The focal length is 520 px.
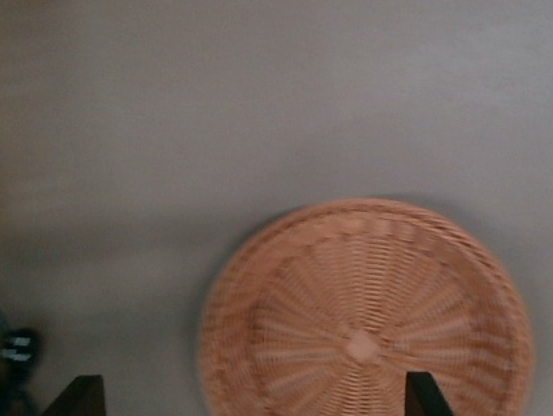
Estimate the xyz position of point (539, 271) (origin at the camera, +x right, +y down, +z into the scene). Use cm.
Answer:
(25.0, 6.0, 47.2)

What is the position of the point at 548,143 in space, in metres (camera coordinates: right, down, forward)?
(0.249, -0.059, 0.453)

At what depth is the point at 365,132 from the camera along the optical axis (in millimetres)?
475

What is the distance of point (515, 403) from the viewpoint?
1.438ft

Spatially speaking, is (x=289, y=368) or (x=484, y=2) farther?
(x=289, y=368)

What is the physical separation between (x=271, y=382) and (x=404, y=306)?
152mm

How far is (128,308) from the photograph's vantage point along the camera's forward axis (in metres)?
0.536

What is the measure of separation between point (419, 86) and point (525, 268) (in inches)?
7.89

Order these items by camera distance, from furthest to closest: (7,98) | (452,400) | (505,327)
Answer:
(7,98) → (452,400) → (505,327)

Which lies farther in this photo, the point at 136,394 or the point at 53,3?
the point at 136,394

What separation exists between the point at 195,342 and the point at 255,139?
0.701 ft

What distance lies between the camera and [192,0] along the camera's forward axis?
18.92 inches

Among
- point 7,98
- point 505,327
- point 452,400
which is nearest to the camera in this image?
point 505,327

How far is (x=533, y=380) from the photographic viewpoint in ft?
1.605

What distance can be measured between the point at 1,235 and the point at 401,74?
42.5 centimetres

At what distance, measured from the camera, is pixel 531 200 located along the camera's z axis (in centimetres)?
46.3

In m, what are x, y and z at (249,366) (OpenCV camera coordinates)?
(-0.025, 0.153, 0.503)

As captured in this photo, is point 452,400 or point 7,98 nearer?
point 452,400

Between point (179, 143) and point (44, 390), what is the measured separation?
0.991ft

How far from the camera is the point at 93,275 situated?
1.757ft

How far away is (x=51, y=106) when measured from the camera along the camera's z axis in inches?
20.26

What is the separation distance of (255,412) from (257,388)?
22mm

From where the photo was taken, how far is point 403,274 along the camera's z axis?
0.478 meters
